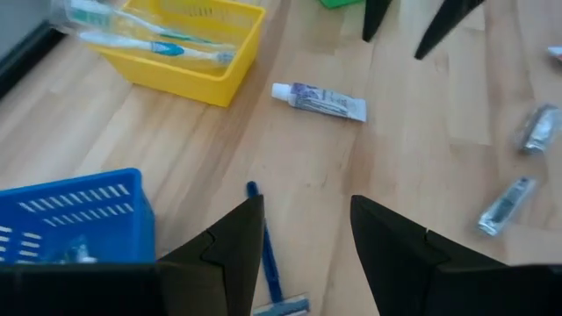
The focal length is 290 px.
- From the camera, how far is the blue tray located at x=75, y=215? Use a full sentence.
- From the lens, the blue tray located at x=75, y=215 is about 9.0 inches away.
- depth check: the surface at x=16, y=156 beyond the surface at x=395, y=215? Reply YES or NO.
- YES
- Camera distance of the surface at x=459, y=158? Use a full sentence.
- The estimated depth of the surface at x=459, y=158 from the camera is 10.9 inches.
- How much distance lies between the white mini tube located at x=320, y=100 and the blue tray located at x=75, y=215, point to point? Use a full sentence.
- The white mini tube located at x=320, y=100 and the blue tray located at x=75, y=215 sit about 9.4 inches from each other.
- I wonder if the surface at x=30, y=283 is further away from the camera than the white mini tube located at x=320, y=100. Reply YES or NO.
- NO
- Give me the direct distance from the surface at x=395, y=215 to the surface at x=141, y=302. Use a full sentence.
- The real-world distance between the surface at x=395, y=215 and the surface at x=141, y=302 is approximately 2.8 inches.
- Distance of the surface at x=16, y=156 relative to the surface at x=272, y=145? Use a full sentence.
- The 3D distance between the surface at x=272, y=145 and the surface at x=16, y=156 comes to 9.9 inches.
